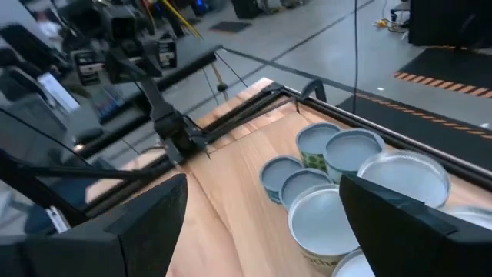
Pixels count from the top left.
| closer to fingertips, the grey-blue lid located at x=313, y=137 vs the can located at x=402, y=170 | The can. |
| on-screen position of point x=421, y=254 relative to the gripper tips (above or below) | Below. |
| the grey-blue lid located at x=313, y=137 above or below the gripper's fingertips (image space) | Above. |
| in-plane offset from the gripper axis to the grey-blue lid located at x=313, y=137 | Right 8.7 cm and down 6.5 cm. |
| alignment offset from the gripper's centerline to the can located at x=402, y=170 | Right 13.1 cm and down 4.8 cm. |
